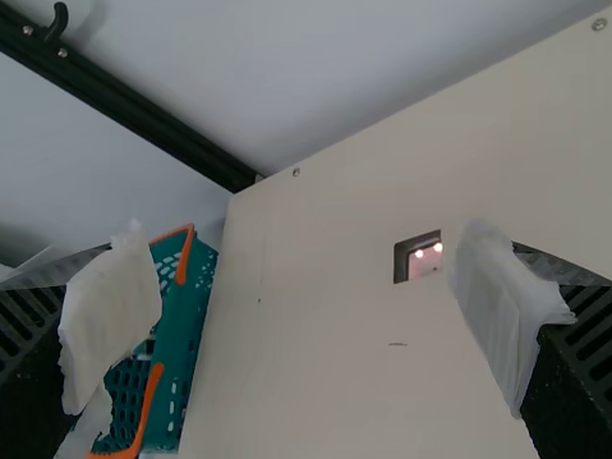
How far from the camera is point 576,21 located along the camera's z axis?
57.4 cm

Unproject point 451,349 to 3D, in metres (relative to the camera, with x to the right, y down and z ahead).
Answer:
(0.139, 0.114, 0.465)

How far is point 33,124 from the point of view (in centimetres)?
86.0

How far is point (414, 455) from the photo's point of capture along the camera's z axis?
1.466ft

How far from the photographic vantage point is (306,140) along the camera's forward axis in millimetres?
825

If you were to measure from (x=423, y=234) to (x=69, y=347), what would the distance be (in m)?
0.491

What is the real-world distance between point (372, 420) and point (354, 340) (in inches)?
3.64

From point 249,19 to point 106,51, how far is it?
222mm

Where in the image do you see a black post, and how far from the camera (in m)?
(100, 78), 0.737 m

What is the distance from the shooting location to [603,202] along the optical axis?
419 mm

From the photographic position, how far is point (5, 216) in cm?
114.0

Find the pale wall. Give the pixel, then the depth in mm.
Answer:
(348, 30), 638 mm

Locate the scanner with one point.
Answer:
(417, 256)

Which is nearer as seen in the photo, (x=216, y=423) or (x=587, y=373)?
(x=587, y=373)

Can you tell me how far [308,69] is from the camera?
0.701 m

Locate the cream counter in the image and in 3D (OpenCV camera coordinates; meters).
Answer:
[308,450], at (0.003, 0.243, 0.538)

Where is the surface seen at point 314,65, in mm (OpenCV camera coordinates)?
(13, -222, 696)

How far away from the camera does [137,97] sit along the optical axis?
773 millimetres

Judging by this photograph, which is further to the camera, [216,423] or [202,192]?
[202,192]

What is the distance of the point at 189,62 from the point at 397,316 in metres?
0.461

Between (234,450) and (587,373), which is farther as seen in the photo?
(234,450)
